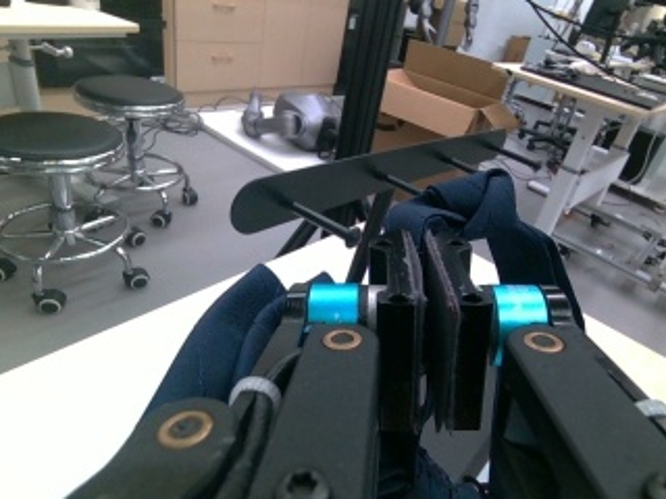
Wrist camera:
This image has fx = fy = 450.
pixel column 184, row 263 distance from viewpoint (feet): 5
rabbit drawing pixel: Not in view.
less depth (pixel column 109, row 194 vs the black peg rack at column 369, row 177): black peg rack at column 369, row 177
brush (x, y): Not in this picture.
